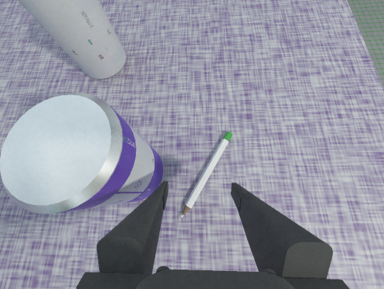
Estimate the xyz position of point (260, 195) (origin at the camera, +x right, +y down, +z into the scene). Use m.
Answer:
(0.075, 0.056, 0.191)

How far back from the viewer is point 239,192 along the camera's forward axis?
4.56 inches

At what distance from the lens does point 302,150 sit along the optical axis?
0.20m

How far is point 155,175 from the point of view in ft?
0.54

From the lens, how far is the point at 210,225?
0.607 feet

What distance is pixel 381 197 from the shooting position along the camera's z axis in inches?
7.41

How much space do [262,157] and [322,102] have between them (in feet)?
0.35

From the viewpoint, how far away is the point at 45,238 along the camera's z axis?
18.5 cm

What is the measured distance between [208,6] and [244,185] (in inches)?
11.19

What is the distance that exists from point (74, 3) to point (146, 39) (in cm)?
12.0

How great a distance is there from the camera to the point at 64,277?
0.18m

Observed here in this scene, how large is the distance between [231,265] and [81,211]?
0.558 feet

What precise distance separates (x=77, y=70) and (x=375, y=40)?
1732 mm

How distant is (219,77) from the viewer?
0.764 ft

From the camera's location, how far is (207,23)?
260mm

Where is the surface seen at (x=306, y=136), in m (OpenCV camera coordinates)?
(0.137, -0.011, 0.208)

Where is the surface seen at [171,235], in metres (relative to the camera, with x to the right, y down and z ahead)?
(-0.022, 0.095, 0.183)
